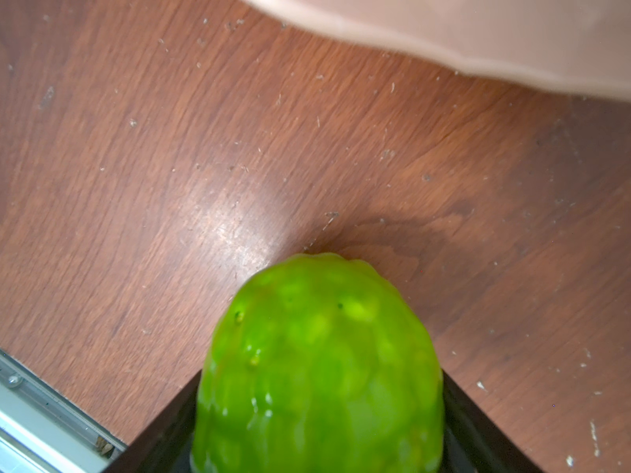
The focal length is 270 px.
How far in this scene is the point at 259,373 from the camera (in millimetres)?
62

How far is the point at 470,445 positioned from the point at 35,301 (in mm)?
200

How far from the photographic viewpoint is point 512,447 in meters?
0.061

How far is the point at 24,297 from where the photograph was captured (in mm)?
142

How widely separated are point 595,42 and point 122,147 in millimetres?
185

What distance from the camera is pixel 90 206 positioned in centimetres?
12.6

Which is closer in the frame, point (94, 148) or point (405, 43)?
point (405, 43)

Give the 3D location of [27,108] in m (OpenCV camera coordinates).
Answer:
(-0.127, -0.053, 0.118)

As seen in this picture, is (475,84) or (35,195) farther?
(35,195)

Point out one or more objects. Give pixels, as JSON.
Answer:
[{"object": "bumpy green ball", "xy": [320, 360]}]

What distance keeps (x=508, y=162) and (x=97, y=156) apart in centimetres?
17.3

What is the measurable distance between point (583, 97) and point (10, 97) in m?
0.232

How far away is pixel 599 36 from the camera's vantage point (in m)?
0.088

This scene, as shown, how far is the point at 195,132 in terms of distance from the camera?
0.112 meters

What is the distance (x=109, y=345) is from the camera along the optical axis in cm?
14.2

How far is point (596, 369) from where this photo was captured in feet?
0.379

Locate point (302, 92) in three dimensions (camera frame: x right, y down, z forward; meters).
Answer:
(-0.005, -0.053, 0.103)
